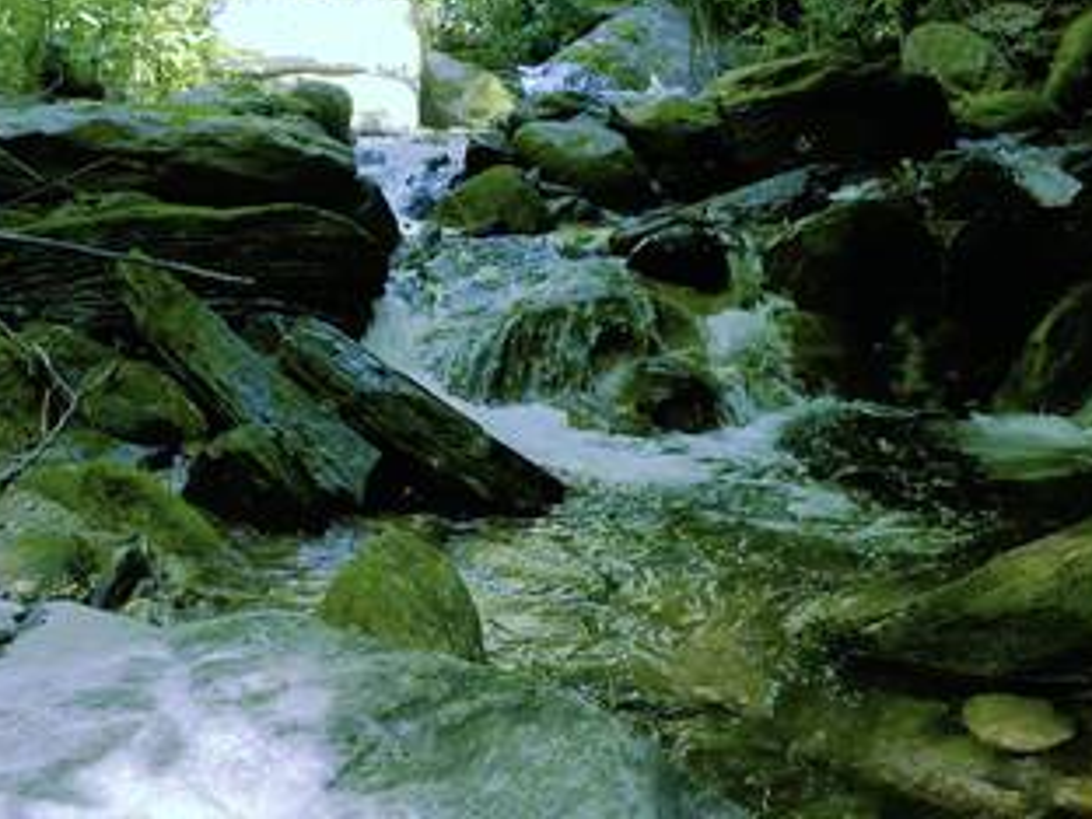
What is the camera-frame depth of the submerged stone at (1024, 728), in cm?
316.2
